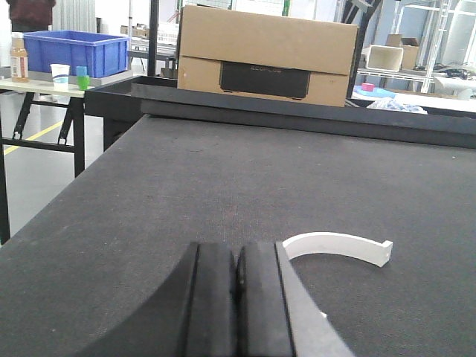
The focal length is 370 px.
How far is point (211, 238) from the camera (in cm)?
42.7
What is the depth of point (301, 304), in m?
0.083
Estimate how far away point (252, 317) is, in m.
0.078
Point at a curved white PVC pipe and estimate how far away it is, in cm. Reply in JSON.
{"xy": [361, 248], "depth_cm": 41.6}
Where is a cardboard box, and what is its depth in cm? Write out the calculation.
Pixel: (233, 52)
Endpoints: (179, 46), (351, 66)
Size in pixels = √((351 - 179)² + (66 - 46)²) = 173 px
True size ≈ 45.1 cm
Depth = focal length · true size / size in pixels = 370 · 45.1 / 173 = 96.5 cm
